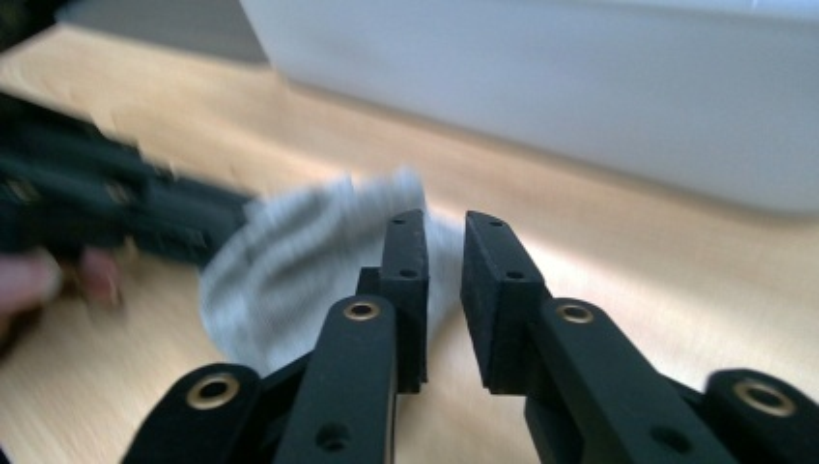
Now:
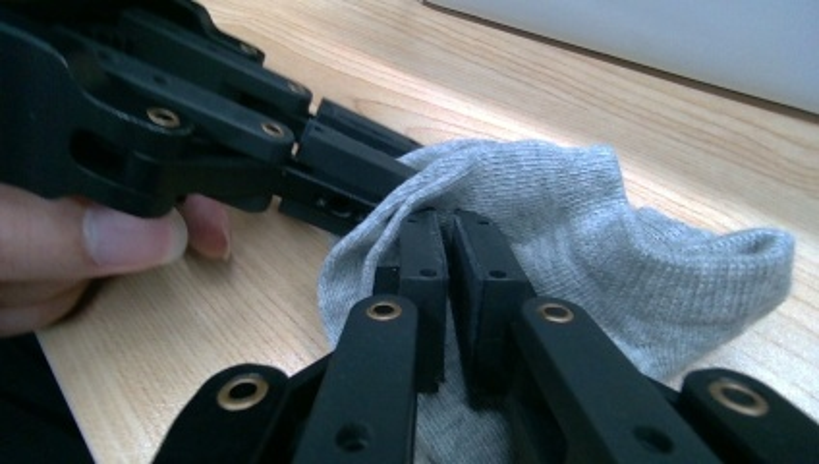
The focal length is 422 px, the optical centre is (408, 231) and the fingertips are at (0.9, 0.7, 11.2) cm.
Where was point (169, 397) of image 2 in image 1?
[78, 416]
